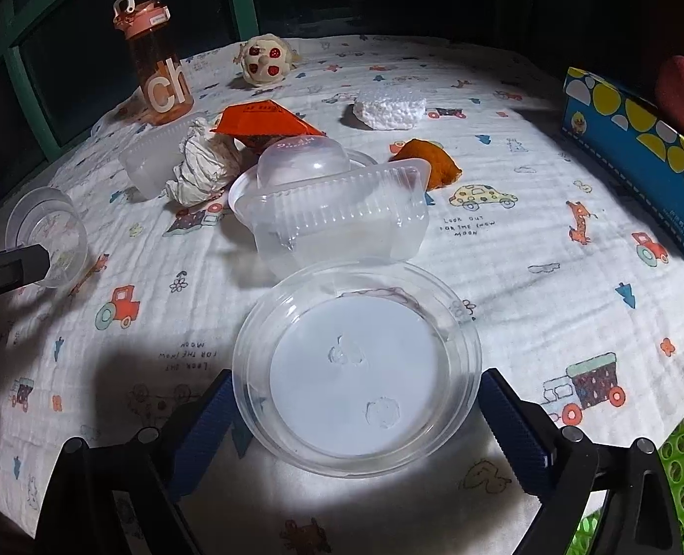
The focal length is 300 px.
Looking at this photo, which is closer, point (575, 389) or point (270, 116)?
point (575, 389)

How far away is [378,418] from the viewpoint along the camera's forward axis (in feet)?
0.351

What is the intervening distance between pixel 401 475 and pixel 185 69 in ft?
2.381

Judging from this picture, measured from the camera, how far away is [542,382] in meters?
0.104

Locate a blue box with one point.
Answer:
(654,159)

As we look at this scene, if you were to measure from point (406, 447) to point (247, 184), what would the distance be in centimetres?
17.1

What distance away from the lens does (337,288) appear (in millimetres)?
146

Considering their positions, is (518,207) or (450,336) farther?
(518,207)

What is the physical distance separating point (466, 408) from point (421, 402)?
0.018m

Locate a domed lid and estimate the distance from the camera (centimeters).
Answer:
[303, 165], 15.9 centimeters

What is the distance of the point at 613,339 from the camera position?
0.350 ft

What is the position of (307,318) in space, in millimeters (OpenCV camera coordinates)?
(-16, 19, 140)

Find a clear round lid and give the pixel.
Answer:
(357, 376)

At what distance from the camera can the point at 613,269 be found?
0.434 ft

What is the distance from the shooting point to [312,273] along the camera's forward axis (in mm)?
146

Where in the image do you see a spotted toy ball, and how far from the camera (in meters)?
[263,58], 0.342 meters

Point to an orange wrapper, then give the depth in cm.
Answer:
(263, 120), 16.0 cm

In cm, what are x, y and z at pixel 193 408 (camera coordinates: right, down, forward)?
(-4.8, 4.1, 8.1)

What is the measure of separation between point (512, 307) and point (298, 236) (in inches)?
4.11

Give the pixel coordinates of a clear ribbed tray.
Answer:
(343, 219)

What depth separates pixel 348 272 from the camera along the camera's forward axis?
14.6 cm

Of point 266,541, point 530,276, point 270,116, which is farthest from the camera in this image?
point 270,116

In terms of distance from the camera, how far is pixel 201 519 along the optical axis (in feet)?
0.273
